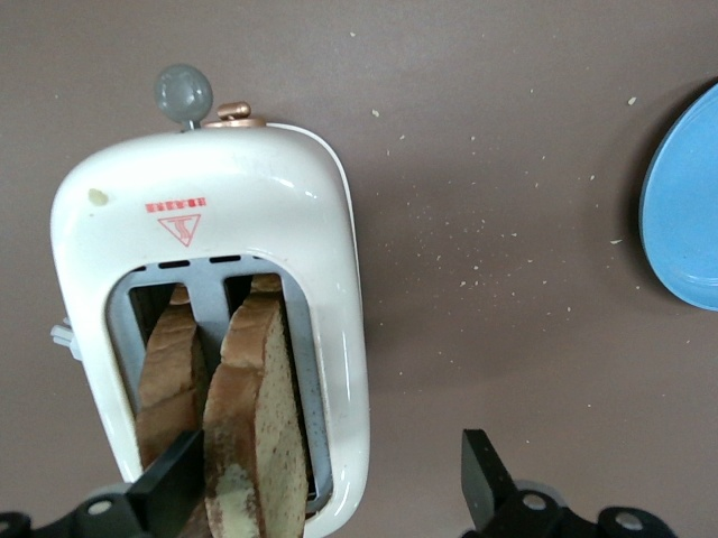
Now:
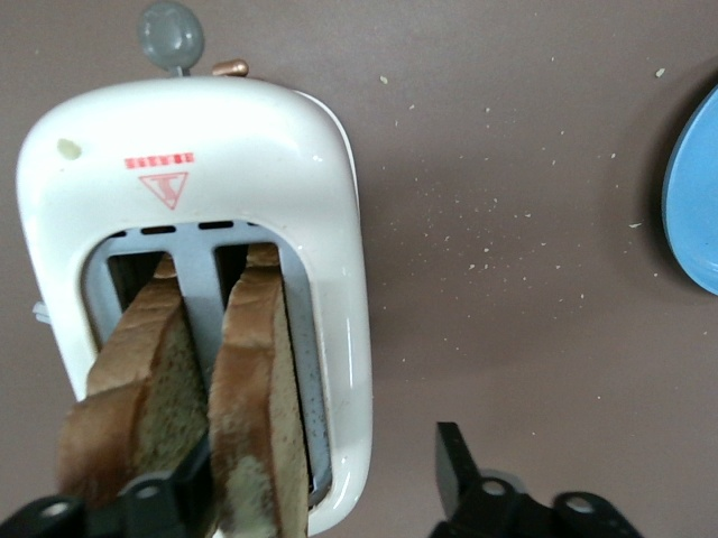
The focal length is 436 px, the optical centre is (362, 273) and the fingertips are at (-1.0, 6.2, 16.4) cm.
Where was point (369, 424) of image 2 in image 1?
[367, 435]
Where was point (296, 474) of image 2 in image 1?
[287, 482]
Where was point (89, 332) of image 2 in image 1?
[112, 355]
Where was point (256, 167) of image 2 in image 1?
[260, 208]
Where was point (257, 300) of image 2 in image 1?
[253, 325]
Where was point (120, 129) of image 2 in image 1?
[141, 179]
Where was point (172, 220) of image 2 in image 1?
[186, 255]
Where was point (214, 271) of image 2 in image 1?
[224, 299]
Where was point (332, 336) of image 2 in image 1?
[330, 355]
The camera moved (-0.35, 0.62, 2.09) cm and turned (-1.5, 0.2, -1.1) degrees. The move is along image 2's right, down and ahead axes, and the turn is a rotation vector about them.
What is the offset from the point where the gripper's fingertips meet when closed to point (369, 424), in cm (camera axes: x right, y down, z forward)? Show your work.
Match in image 1: (367, 435)
Lens distortion: small
Corrected for the turn = (367, 435) rotated by (1.5, -0.2, 1.1) degrees = (362, 422)
Disparity in x = 362 - 369 = -7 px, too small to triangulate
Depth by eye ≈ 20.8 cm
Right of the camera = (x - centre x) * depth / focal length = (369 - 362) * 20.8 / 436 = 0.3 cm
Down from the camera = (y - centre y) * depth / focal length = (424 - 273) * 20.8 / 436 = 7.2 cm
Offset = (right, down, depth) - fingertips = (0.3, 7.2, 20.8) - (-1.0, 6.2, 16.4) = (1.3, 1.0, 4.4) cm
Between the fingers? no
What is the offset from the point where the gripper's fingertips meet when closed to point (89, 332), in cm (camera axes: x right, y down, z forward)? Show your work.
Match in image 1: (112, 355)
Lens distortion: small
Corrected for the turn = (112, 355) rotated by (1.5, -0.2, 1.1) degrees = (110, 339)
Disparity in x = 110 - 89 = 21 px
Pixels from centre = 110 - 362 = -252 px
Depth = (focal length * move right - pixels from centre * move ahead) / disparity = (436 * (-0.35) - (-252) * 2.09) / 21 = (-152.6 - (-526.68)) / 21 = 374.08 / 21 = 17.8 cm
Right of the camera ≈ -11.3 cm
Down from the camera ≈ 2.4 cm
Offset = (right, down, depth) - fingertips = (-11.3, 2.4, 17.8) - (-1.0, 6.2, 16.4) = (-10.3, -3.8, 1.4) cm
Between the fingers? no
